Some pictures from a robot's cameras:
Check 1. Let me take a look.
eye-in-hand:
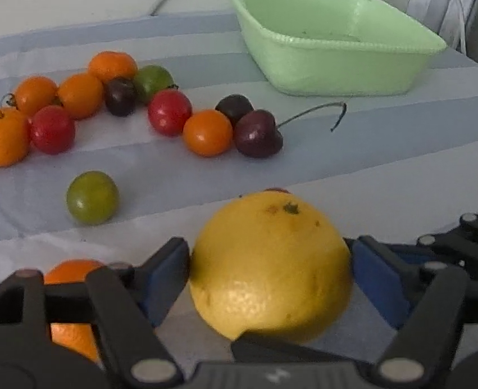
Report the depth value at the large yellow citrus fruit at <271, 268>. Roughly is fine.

13 cm.

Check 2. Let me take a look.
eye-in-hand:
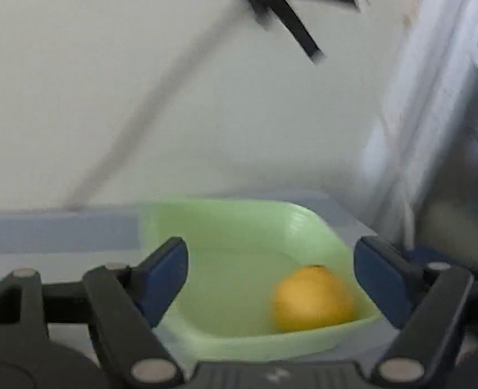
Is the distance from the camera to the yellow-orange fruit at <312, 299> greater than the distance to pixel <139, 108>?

No.

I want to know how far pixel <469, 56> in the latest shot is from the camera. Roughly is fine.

48 cm.

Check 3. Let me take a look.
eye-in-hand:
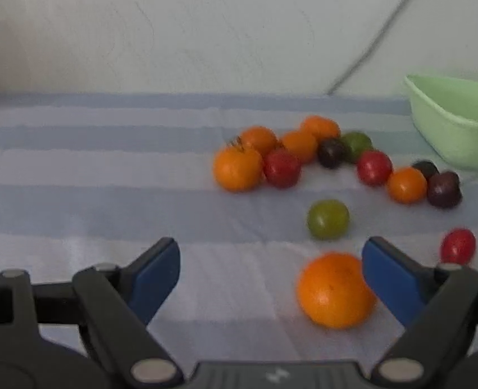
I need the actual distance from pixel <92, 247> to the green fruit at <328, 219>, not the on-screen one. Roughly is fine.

15 cm.

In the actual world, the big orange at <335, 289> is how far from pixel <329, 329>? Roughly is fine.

3 cm.

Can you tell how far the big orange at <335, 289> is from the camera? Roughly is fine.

20 cm.

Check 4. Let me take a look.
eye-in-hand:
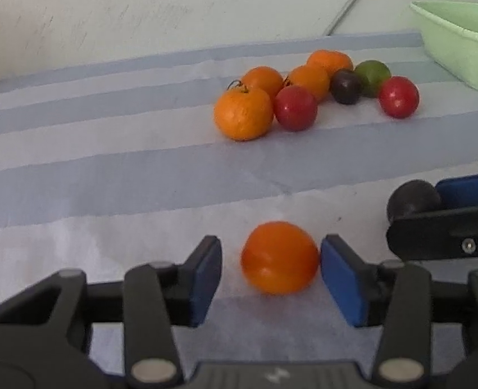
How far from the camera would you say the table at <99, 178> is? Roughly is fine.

24 cm.

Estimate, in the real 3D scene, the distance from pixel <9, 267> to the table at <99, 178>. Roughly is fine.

8 cm.

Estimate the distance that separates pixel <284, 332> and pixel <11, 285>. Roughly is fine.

12 cm.

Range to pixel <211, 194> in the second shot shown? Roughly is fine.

51 cm.

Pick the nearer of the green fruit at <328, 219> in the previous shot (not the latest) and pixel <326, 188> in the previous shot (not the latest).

The green fruit at <328, 219> in the previous shot (not the latest).

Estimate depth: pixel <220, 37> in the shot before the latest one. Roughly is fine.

49 cm.

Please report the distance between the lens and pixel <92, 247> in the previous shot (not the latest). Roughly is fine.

25 cm.

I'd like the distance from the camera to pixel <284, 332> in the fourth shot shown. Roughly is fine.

15 cm.

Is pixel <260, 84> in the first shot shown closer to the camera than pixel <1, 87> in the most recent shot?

Yes.

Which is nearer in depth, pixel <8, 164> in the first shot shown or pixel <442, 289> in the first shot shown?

Pixel <442, 289> in the first shot shown.

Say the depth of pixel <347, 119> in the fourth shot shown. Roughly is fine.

28 cm.

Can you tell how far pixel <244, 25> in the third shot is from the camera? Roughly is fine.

48 cm.

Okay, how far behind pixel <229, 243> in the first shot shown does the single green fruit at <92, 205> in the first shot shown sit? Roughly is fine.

6 cm.

